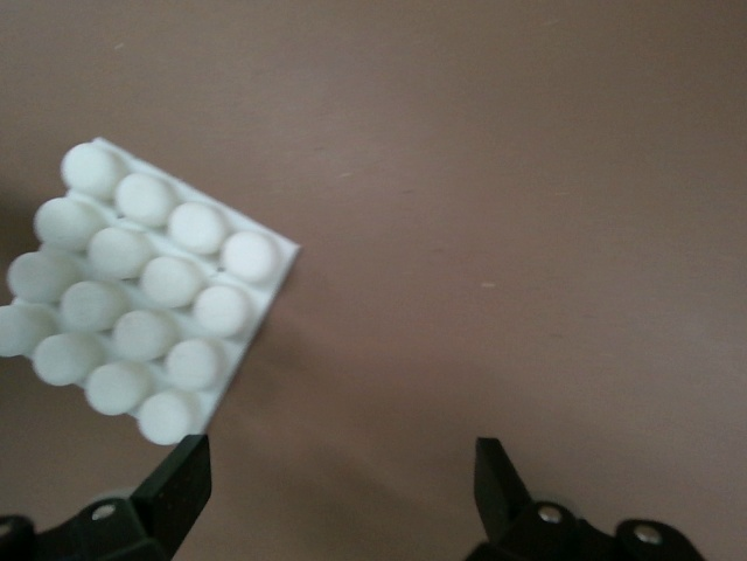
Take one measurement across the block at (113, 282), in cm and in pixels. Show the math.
Actual span ≈ 12.4 cm
Endpoints: (41, 243), (244, 352)
Apparent span = sqrt((244 - 41)^2 + (352 - 243)^2) = 230 px
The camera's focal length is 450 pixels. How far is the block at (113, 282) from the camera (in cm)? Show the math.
Distance from the camera = focal length * actual span / apparent span = 450 * 12.4 / 230 = 24.3 cm
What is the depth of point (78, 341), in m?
0.236
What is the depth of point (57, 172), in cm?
25.7
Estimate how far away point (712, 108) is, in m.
0.241
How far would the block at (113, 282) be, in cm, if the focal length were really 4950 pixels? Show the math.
Distance from the camera = focal length * actual span / apparent span = 4950 * 12.4 / 230 = 266.9 cm
